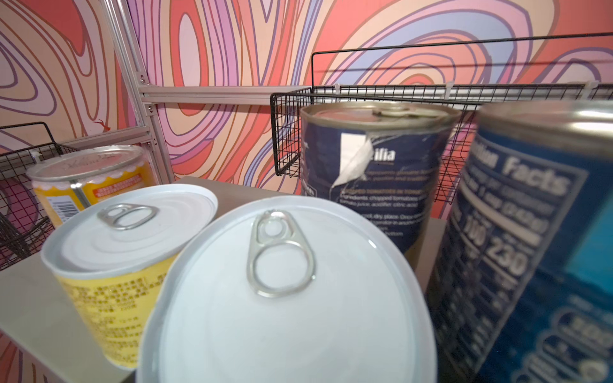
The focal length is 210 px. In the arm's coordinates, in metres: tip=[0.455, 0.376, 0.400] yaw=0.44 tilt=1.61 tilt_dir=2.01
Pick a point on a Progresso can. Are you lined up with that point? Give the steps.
Progresso can: at (520, 289)
Spot straight below the gripper: (291, 313)
Error right in the picture ≈ 0.058 m
Error up in the picture ≈ -0.027 m, after correcting for the viewing angle (in raw pixels, the point is above the landing spot)
Picture right, in the arm's axes = (cos(yaw), sin(yaw)) = (cos(0.44), sin(0.44)) = (0.905, 0.426)
Picture up, in the arm's axes = (-sin(yaw), cos(yaw)) = (-0.426, 0.905)
Move = error right · picture right + error up · picture up = 0.058 · (0.905, 0.426) + (-0.027) · (-0.426, 0.905) = (0.064, 0.000) m
Goal = tip + move = (0.455, 0.376) + (0.064, 0.000) = (0.519, 0.376) m
Length of the move = √(0.064² + 0.000²) = 0.064 m
Lined up (within 0.02 m)? 0.064 ≥ 0.02, so no
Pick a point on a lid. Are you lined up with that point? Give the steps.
Lid: at (135, 229)
Spot straight below the gripper: (291, 313)
Error right in the picture ≈ -0.079 m
Error up in the picture ≈ 0.029 m
Picture right, in the arm's axes = (cos(yaw), sin(yaw)) = (cos(0.44), sin(0.44)) = (0.905, 0.426)
Picture up, in the arm's axes = (-sin(yaw), cos(yaw)) = (-0.426, 0.905)
Move = error right · picture right + error up · picture up = -0.079 · (0.905, 0.426) + 0.029 · (-0.426, 0.905) = (-0.084, -0.007) m
Goal = tip + move = (0.455, 0.376) + (-0.084, -0.007) = (0.371, 0.369) m
Length of the move = √((-0.084)² + (-0.007)²) = 0.084 m
Lined up (within 0.02 m)? 0.084 ≥ 0.02, so no
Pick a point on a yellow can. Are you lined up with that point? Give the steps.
Yellow can: at (109, 254)
Spot straight below the gripper: (291, 313)
Error right in the picture ≈ -0.079 m
Error up in the picture ≈ 0.011 m
Picture right, in the arm's axes = (cos(yaw), sin(yaw)) = (cos(0.44), sin(0.44)) = (0.905, 0.426)
Picture up, in the arm's axes = (-sin(yaw), cos(yaw)) = (-0.426, 0.905)
Move = error right · picture right + error up · picture up = -0.079 · (0.905, 0.426) + 0.011 · (-0.426, 0.905) = (-0.076, -0.024) m
Goal = tip + move = (0.455, 0.376) + (-0.076, -0.024) = (0.379, 0.352) m
Length of the move = √((-0.076)² + (-0.024)²) = 0.080 m
Lined up (within 0.02 m)? 0.080 ≥ 0.02, so no
